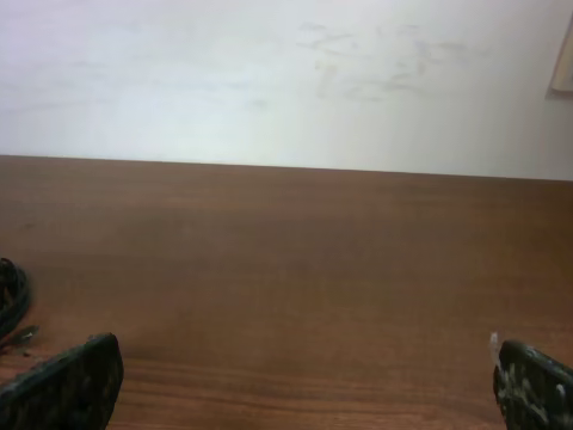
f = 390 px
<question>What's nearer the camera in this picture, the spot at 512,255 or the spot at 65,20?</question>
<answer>spot at 512,255</answer>
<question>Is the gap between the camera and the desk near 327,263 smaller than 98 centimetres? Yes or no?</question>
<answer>yes</answer>
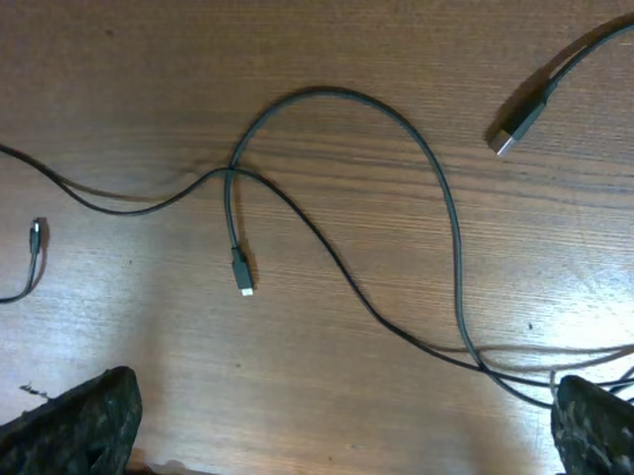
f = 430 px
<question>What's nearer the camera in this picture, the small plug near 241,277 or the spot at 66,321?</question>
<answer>small plug near 241,277</answer>
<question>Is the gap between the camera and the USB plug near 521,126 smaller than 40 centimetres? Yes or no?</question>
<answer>yes</answer>
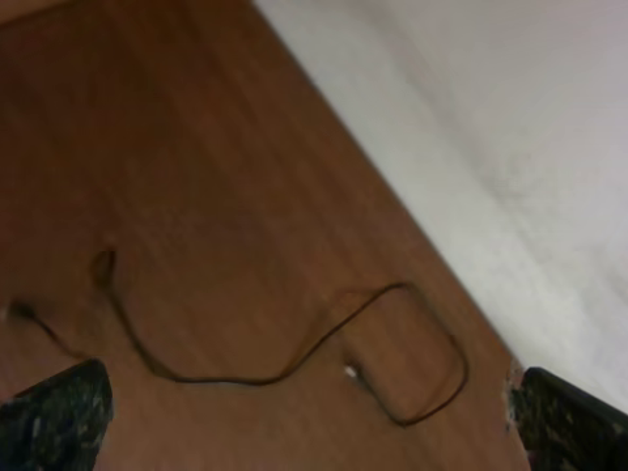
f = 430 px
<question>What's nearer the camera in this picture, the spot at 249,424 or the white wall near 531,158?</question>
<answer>white wall near 531,158</answer>
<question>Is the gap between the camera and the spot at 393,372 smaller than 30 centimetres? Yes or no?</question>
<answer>no</answer>
